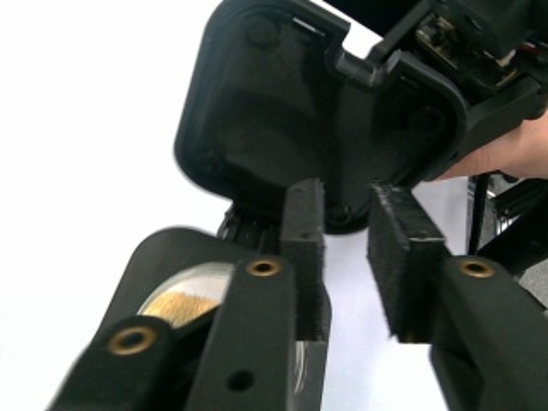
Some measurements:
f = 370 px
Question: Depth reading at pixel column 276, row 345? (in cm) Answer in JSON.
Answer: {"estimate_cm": 5.6}

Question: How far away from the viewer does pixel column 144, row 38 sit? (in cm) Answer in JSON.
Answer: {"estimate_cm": 27.2}

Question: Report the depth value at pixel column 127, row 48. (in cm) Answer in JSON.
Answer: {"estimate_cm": 26.3}

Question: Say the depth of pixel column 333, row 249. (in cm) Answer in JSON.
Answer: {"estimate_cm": 25.0}

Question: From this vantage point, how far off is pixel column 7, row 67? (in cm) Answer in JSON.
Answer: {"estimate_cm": 22.7}

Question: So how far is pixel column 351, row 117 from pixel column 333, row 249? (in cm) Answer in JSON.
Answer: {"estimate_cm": 16.1}

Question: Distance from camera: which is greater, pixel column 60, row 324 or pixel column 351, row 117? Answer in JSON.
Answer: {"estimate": "pixel column 60, row 324"}

